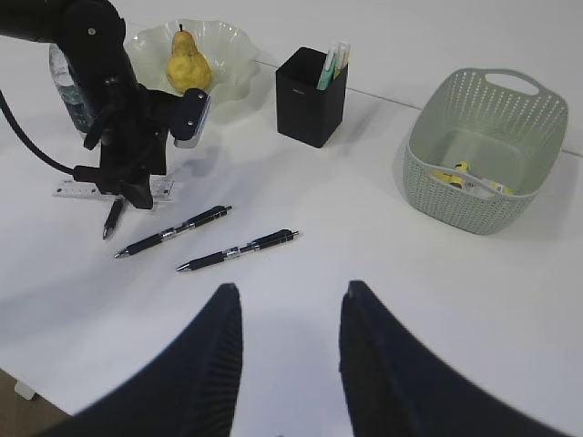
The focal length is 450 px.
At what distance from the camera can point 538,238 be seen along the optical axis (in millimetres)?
535

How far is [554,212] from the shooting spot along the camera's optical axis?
558 millimetres

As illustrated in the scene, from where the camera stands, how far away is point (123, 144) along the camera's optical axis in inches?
18.01

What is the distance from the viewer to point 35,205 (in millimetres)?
580

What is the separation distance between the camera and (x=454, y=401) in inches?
2.65

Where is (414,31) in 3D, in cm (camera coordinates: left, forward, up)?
(-22.2, 82.6, 31.1)

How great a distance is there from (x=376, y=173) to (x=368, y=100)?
15.7cm

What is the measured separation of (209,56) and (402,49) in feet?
1.107

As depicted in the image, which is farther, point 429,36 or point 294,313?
point 429,36

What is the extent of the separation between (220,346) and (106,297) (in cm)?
45.5

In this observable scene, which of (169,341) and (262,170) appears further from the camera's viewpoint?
(262,170)

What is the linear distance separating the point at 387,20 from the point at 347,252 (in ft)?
1.742

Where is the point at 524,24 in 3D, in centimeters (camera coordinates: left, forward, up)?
(-42.2, 82.3, 32.3)

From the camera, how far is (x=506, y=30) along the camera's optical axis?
81.3 centimetres

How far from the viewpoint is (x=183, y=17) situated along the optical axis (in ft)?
2.891

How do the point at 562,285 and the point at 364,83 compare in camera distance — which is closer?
the point at 562,285

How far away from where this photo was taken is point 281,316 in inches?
18.70

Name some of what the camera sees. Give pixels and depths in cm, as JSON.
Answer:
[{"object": "plate", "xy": [145, 42], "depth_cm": 73.3}, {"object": "pear", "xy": [186, 63], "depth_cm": 67.7}]
